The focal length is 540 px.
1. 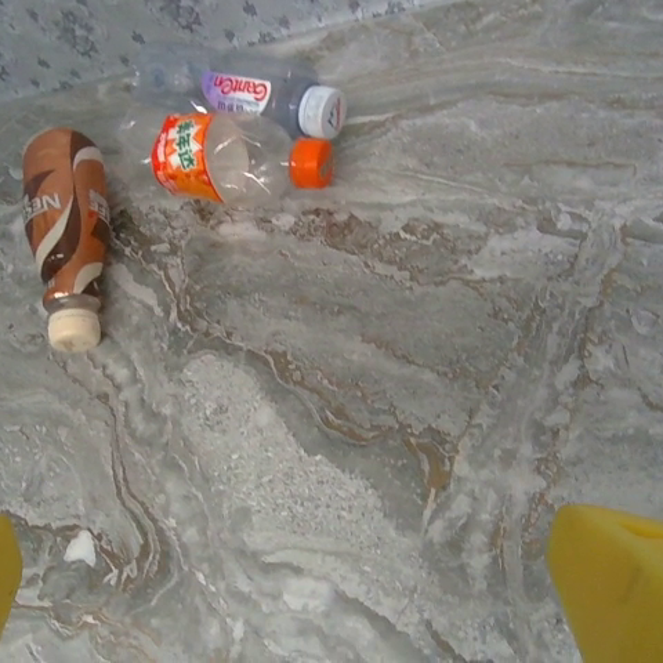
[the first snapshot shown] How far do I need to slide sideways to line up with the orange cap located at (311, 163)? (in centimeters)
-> 2.0 centimetres right.
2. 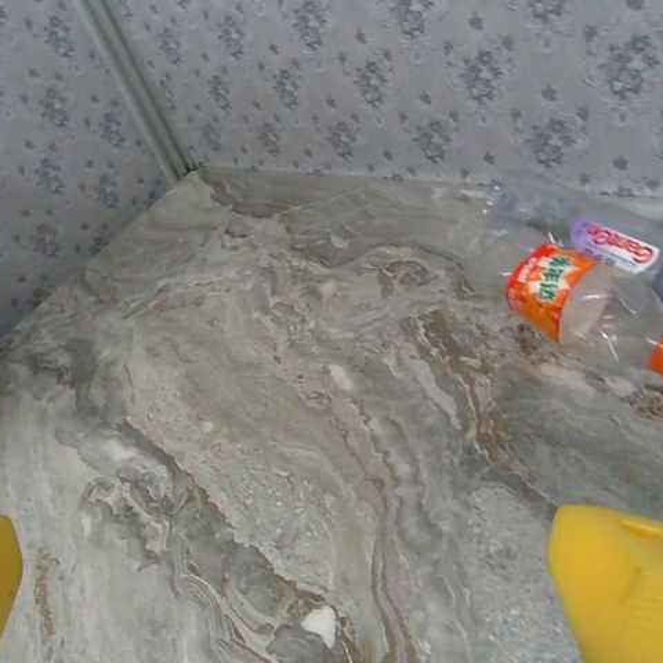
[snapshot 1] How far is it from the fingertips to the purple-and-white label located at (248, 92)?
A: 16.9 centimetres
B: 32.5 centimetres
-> B: 32.5 centimetres
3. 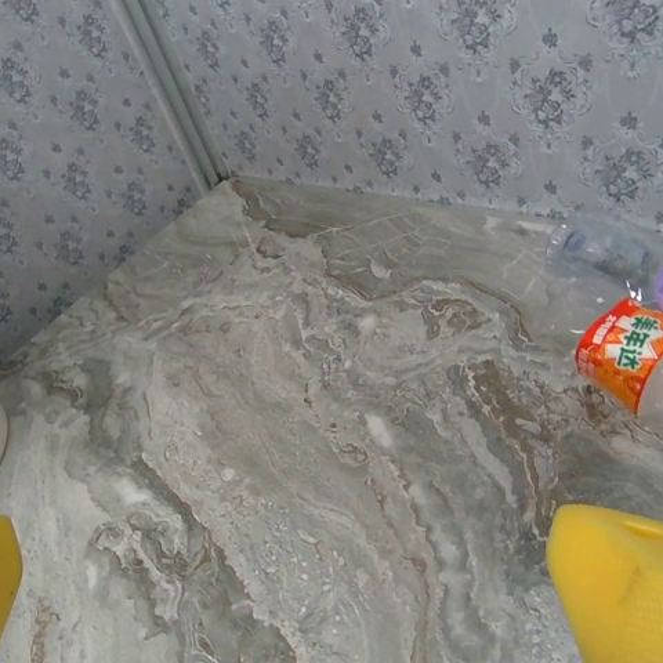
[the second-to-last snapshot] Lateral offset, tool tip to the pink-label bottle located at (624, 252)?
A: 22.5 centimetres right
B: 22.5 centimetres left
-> A: 22.5 centimetres right
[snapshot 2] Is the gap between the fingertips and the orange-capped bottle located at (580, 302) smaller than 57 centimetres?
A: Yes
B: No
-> A: Yes
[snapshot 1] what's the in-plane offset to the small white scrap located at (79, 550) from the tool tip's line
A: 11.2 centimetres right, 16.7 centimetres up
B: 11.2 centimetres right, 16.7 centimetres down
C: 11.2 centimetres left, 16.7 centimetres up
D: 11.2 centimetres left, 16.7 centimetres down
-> D: 11.2 centimetres left, 16.7 centimetres down
